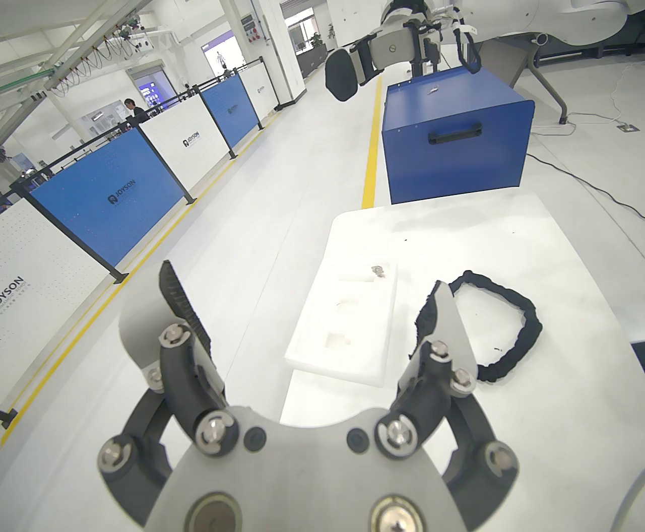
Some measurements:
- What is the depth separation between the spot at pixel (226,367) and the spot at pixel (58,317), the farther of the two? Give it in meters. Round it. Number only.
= 0.9
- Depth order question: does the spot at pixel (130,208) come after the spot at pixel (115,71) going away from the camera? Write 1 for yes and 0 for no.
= 0
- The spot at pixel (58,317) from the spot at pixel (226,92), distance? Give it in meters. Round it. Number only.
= 4.2
